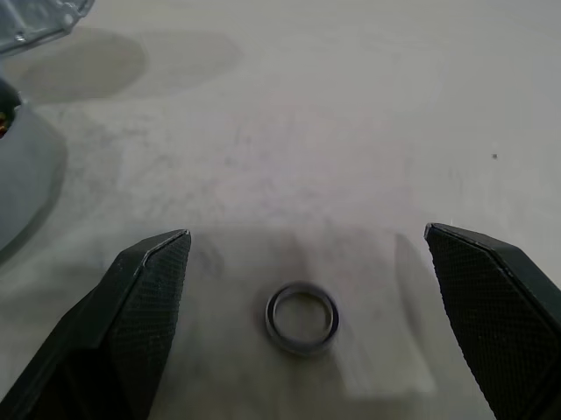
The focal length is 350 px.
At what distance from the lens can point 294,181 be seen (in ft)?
0.422

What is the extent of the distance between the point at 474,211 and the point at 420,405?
0.232 feet

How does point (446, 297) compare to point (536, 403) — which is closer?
point (536, 403)

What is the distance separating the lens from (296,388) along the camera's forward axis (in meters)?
0.084

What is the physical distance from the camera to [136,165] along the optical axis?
0.416 feet

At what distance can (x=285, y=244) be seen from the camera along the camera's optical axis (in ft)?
0.361

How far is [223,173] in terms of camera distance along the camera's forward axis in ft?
0.422

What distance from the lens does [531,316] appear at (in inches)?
2.36

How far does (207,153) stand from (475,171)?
0.106 m

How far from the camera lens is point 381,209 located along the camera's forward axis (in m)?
0.121

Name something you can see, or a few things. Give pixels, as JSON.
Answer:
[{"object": "small metal ring", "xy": [302, 316]}]

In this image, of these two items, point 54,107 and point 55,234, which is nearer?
point 55,234

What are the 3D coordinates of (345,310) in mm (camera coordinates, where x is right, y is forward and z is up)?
(19, 97, -28)

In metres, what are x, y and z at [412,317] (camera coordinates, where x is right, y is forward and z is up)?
(0.038, 0.098, -0.031)

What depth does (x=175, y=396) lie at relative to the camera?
0.080m

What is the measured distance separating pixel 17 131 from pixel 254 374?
92 millimetres

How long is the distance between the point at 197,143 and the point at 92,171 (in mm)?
40

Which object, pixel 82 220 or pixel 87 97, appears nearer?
pixel 82 220
